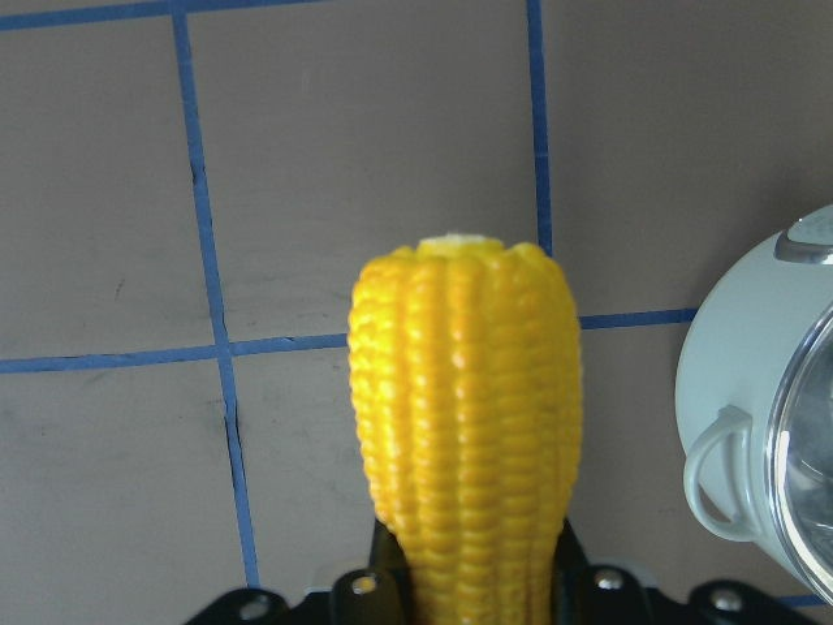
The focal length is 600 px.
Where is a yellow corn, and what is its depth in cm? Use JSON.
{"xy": [470, 416], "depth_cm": 11.6}
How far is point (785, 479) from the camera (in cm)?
31.8
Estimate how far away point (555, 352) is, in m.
0.122
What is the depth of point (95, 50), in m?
0.411
